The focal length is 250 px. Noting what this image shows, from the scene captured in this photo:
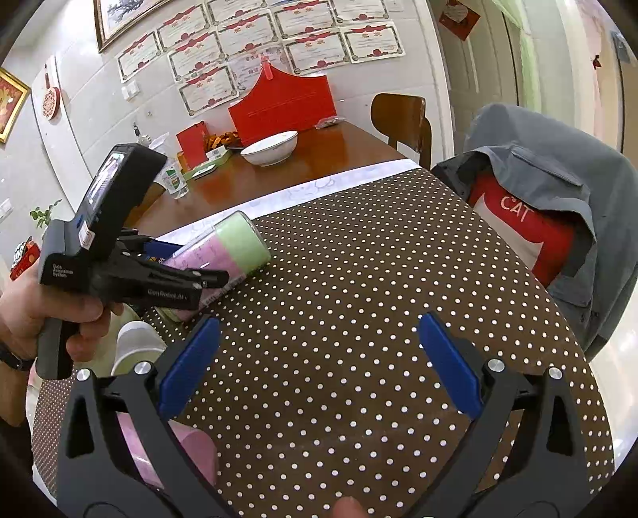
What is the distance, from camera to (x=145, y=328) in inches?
7.43

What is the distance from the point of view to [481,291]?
0.17 metres

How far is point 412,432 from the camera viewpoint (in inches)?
4.43

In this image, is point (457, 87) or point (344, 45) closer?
point (344, 45)

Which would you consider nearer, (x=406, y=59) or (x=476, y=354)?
(x=476, y=354)

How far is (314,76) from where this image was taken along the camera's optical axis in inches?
31.33

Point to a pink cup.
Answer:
(197, 451)

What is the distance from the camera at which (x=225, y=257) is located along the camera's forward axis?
0.748 ft

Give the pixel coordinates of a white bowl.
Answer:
(271, 147)

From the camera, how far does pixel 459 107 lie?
5.583ft

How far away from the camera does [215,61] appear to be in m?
0.83

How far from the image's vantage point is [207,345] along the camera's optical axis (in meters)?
0.10

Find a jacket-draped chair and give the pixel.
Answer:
(558, 207)

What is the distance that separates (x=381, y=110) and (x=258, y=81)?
1.629 feet

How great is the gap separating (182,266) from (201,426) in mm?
151

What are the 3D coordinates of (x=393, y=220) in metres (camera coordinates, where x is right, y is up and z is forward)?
(0.087, 0.031, 0.285)

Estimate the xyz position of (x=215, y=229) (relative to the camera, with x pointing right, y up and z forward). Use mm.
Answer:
(-108, 18, 237)

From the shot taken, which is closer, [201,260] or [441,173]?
[201,260]

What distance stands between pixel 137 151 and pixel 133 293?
91 millimetres

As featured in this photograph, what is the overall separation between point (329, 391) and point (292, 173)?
0.46 m

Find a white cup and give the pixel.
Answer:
[135,346]
